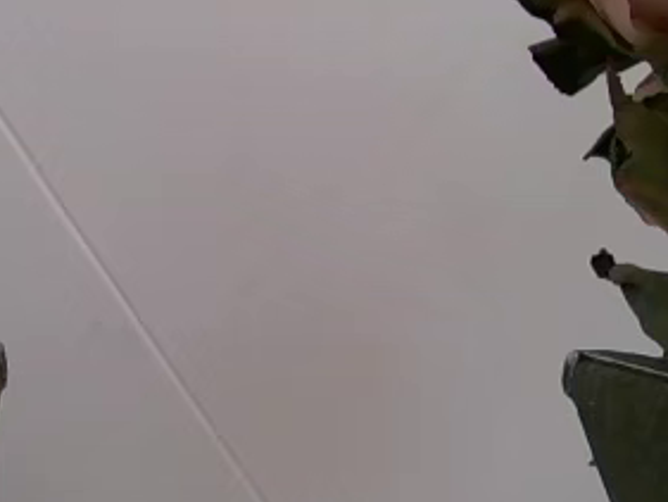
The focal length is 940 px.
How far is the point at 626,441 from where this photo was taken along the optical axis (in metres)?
0.098

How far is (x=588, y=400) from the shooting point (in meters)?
0.107

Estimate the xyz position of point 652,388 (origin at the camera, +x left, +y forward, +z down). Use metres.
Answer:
(-0.029, 0.093, 0.013)

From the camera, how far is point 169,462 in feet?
2.111

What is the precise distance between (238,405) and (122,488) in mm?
115

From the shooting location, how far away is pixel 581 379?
110mm

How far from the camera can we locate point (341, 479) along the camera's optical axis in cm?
62.3

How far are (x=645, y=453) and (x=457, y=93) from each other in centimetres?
46.4

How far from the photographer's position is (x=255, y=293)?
1.961 feet

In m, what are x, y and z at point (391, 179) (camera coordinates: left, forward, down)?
(-0.032, 0.564, -0.042)

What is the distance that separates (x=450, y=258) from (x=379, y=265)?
0.042 m

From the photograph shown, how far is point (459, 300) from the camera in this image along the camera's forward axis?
0.573 meters

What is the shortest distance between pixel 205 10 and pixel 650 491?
490 mm

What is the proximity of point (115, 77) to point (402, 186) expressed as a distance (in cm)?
18.5

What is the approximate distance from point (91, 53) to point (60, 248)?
13.0 cm

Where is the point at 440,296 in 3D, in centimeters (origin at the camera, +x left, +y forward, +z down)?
(-6.2, 57.5, 2.7)

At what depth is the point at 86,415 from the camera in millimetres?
645

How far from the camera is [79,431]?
64.9 cm
